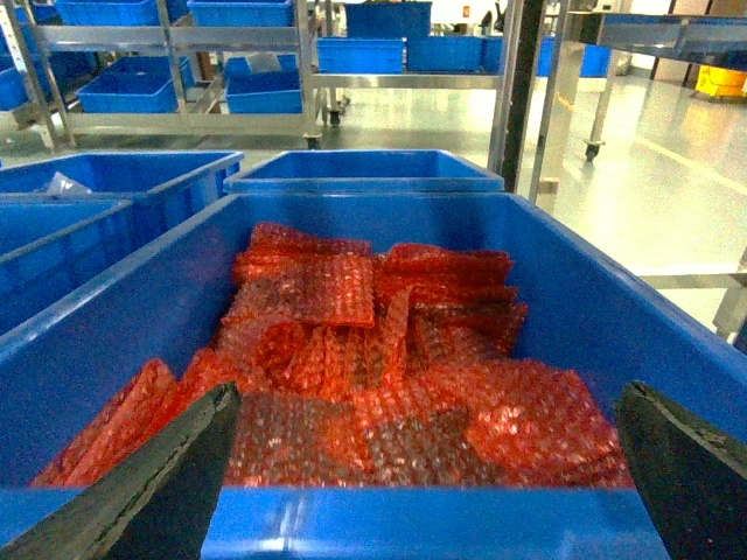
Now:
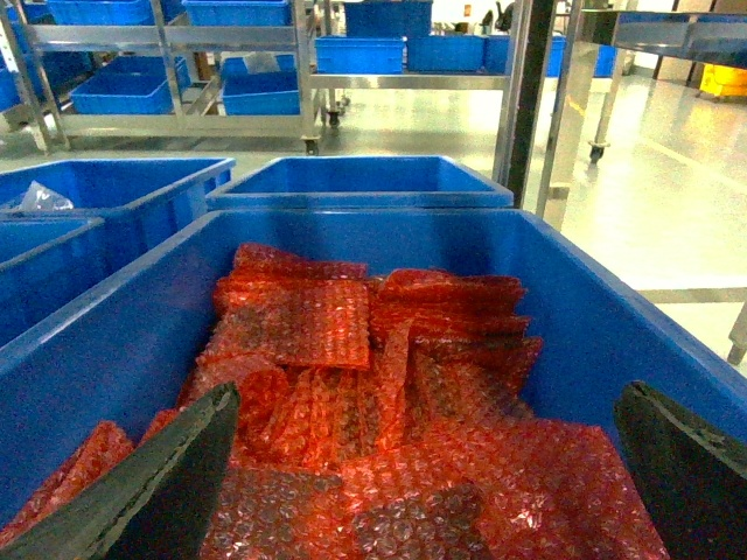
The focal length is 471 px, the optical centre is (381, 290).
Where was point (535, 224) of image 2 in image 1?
[524, 206]
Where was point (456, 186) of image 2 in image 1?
[453, 173]
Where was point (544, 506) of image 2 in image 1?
[520, 416]
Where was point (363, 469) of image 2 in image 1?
[371, 397]
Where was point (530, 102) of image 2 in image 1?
[521, 98]
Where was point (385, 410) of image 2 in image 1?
[388, 355]
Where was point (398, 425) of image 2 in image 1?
[400, 365]
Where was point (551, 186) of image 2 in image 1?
[541, 180]
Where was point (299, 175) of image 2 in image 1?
[306, 165]
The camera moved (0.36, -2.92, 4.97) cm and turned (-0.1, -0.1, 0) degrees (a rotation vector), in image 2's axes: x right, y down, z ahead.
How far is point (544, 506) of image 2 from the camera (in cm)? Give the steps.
Same point in image 1: (520, 416)
Lens distortion: small
Corrected for the turn = (520, 416) rotated by (0.1, 0.1, 0) degrees = (521, 415)
Shift in y = 415 − 506 = -91 px
Pixels from centre = 415 − 290 = 125 px
Depth = (focal length × move down − pixels from centre × move ahead) / shift = (471 × (-2.92) − 125 × 4.97) / (-91) = (-1375.32 − 621.25) / (-91) = -1996.57 / (-91) = 21.9 cm
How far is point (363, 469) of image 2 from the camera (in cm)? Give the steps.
Same point in image 1: (371, 397)
Lens distortion: small
Corrected for the turn = (371, 397) rotated by (0.1, 0.1, 0) degrees = (372, 396)
Shift in y = 396 − 469 = -73 px
Pixels from centre = 396 − 290 = 106 px
Depth = (focal length × move down − pixels from centre × move ahead) / shift = (471 × (-2.92) − 106 × 4.97) / (-73) = (-1375.32 − 526.82) / (-73) = -1902.14 / (-73) = 26.1 cm
